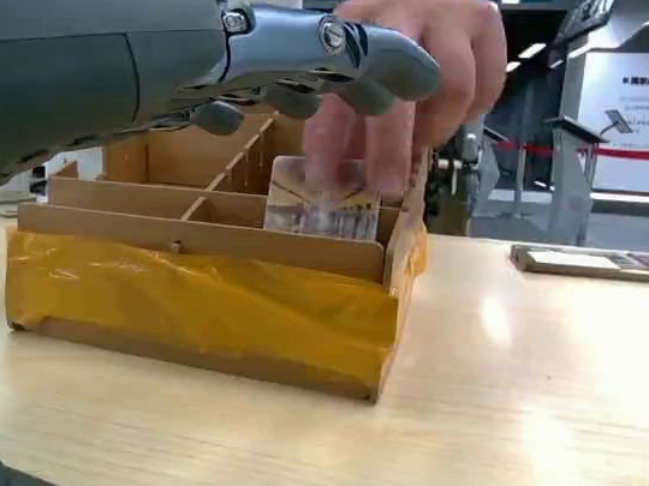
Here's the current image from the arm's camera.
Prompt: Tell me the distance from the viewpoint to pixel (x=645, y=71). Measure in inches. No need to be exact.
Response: 207

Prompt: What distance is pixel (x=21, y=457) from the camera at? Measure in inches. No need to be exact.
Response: 6

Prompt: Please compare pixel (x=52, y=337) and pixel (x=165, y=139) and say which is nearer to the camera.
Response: pixel (x=52, y=337)

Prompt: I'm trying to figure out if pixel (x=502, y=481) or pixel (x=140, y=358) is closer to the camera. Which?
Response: pixel (x=502, y=481)

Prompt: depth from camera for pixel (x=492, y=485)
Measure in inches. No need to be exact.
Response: 7

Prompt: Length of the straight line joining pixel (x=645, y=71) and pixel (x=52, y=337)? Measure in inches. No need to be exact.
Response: 248

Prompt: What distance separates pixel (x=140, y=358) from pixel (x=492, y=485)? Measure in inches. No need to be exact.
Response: 6

